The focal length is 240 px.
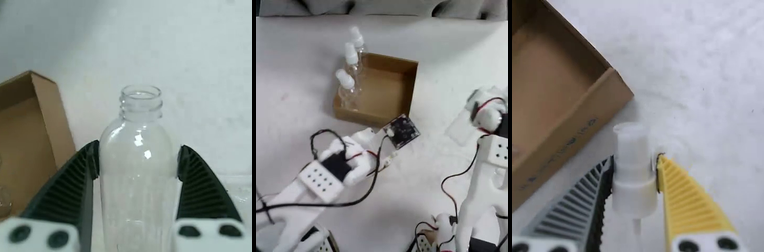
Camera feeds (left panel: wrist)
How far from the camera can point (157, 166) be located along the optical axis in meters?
0.134

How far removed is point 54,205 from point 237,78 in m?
0.241

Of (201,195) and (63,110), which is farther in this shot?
(63,110)

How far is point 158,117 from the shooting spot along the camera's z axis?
277 mm

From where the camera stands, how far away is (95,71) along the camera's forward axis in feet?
1.039

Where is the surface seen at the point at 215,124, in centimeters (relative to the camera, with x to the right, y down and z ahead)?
(9.9, -0.2, 25.6)

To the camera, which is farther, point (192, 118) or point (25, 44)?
point (25, 44)

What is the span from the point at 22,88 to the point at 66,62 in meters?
0.068

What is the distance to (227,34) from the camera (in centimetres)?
27.2

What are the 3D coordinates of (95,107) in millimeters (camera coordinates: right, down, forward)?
(-39, -23, 306)

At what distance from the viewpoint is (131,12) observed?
0.316 m

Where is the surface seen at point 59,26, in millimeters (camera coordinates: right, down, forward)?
(-96, -144, 350)

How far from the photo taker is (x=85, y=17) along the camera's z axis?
33.8 cm

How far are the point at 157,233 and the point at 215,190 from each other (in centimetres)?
8.1

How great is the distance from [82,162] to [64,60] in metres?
0.248

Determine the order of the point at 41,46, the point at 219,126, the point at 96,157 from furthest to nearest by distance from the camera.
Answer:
the point at 41,46 > the point at 219,126 > the point at 96,157

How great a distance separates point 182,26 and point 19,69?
0.783ft

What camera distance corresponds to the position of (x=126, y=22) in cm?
31.6

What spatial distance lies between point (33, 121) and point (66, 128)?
60 mm

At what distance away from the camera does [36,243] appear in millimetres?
71

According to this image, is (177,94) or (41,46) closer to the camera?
(177,94)

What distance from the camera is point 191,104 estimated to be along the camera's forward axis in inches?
10.57

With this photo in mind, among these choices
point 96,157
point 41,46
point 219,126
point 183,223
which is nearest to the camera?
point 183,223
